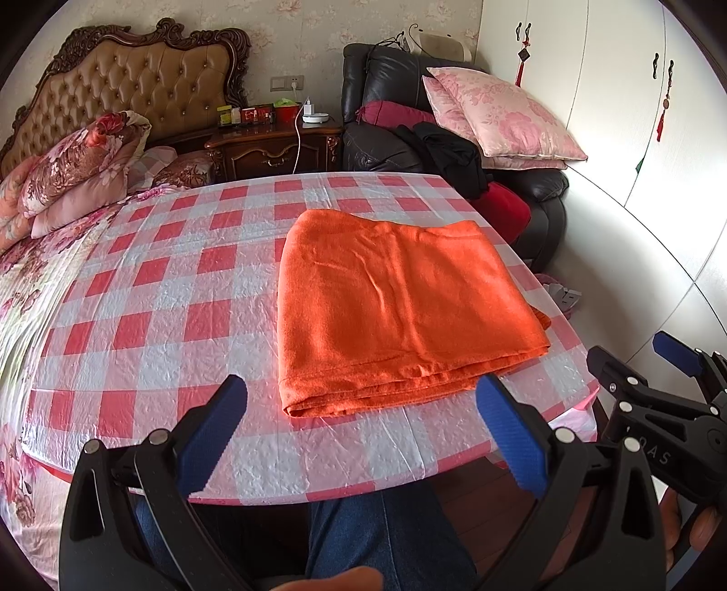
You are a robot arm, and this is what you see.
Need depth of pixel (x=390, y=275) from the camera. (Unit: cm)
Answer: About 33.5 cm from the camera.
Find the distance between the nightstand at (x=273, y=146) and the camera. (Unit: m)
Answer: I'd estimate 0.997 m.
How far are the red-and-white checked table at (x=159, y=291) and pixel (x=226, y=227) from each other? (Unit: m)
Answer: Approximately 0.162 m.
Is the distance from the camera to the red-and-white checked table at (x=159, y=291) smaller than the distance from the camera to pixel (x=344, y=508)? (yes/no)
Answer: No
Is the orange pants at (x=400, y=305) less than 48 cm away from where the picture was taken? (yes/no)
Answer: Yes
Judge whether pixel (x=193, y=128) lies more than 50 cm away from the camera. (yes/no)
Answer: Yes
